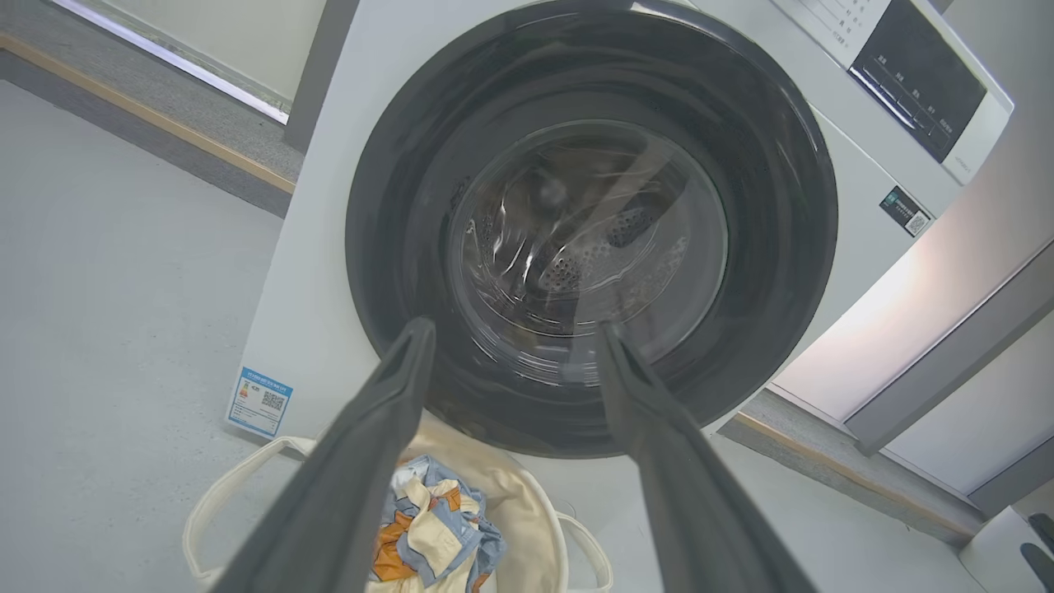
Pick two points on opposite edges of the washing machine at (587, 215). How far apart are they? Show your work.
Physical size ≈ 58.2 cm
Opposite edges: (324, 104), (834, 320)
Size in the image = √((834 - 324)² + (320 - 104)²) = 554 px
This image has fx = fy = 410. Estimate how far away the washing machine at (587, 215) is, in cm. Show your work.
Depth = focal length × physical size / size in the image = 410 × 58.2 / 554 = 43.1 cm
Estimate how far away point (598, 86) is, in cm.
35.4
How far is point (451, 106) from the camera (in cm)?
35.9
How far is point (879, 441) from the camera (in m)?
1.495
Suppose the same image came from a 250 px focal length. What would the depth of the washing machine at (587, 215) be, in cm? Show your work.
Depth = focal length × physical size / size in the image = 250 × 58.2 / 554 = 26.3 cm
